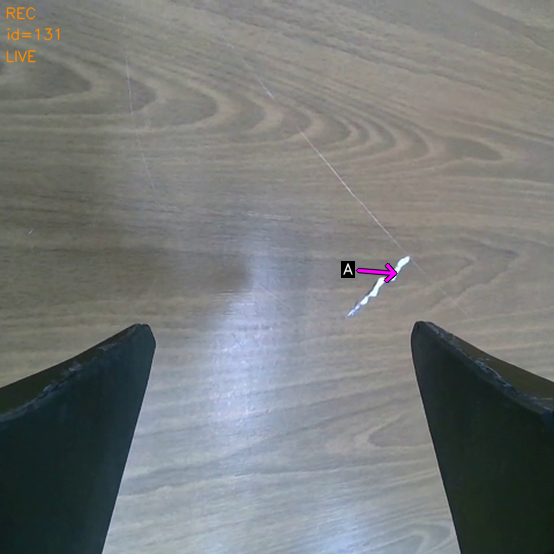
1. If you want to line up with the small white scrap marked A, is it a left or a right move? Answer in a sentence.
From the hand's current position, the small white scrap marked A is to the right.
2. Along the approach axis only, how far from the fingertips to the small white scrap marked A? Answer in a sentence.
The fingertips would draw level with the small white scrap marked A after a forward move of 7.3 cm.
